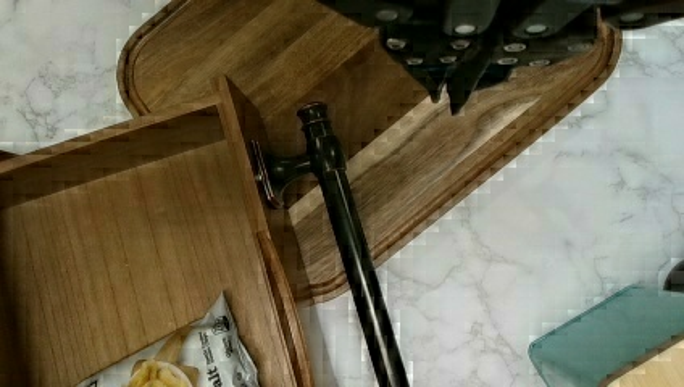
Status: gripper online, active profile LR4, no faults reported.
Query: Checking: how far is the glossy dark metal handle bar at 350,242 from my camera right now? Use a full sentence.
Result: The picture puts the glossy dark metal handle bar at 350,242 at a depth of 14.3 inches.
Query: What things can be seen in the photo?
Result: A drawer with a dark handle, a snack bag, a wooden board or tray, a teal object, a light wooden item and part of a black gripper.
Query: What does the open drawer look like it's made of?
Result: Brown wood
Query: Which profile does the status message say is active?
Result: LR4
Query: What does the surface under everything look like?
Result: It is a white surface with grey, marble-like veins.
